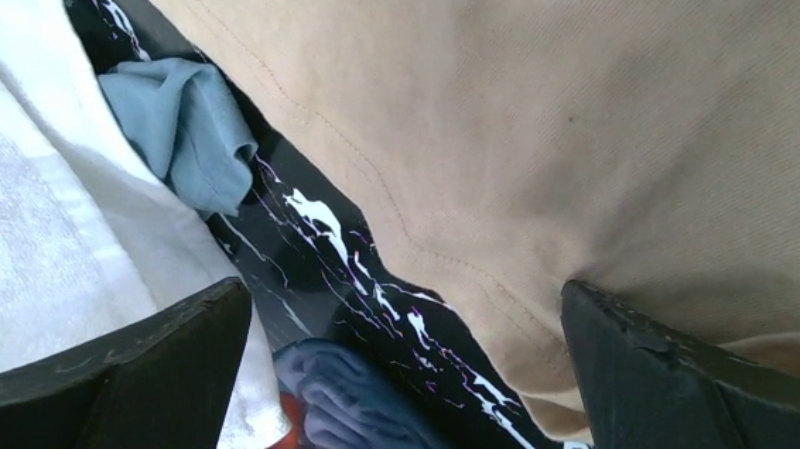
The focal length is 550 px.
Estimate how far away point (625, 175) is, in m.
0.11
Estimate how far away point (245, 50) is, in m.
0.19
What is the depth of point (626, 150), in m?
0.11
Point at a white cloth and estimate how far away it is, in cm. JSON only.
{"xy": [79, 244], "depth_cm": 26.3}
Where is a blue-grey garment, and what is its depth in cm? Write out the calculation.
Pixel: (174, 106)
Endpoints: (151, 61), (228, 214)
Size in the image = sqrt((228 - 151)^2 + (214 - 61)^2) = 171 px
Physical size: about 8.0 cm
Distance = focal length * physical size / size in the image = 550 * 8.0 / 171 = 25.7 cm
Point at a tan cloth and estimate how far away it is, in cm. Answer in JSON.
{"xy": [557, 78], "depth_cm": 11.4}
